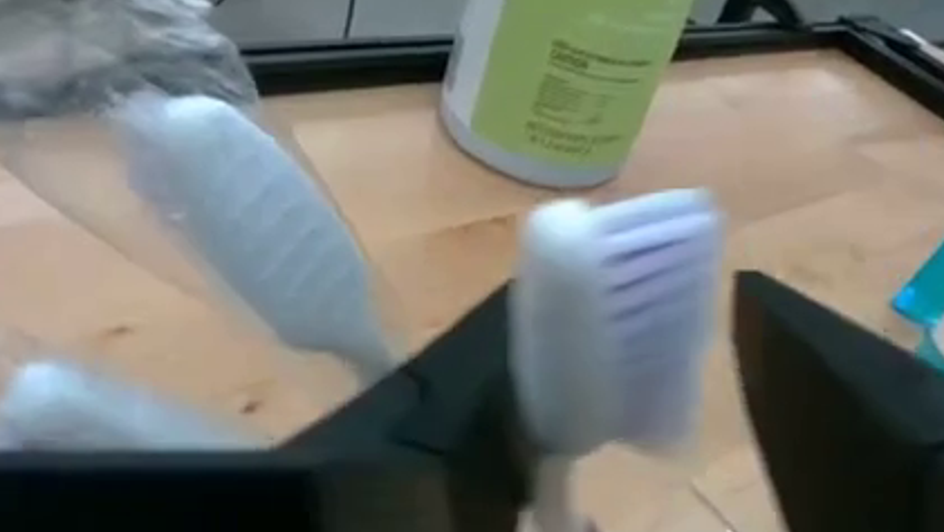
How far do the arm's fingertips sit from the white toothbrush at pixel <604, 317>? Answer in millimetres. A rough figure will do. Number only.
38

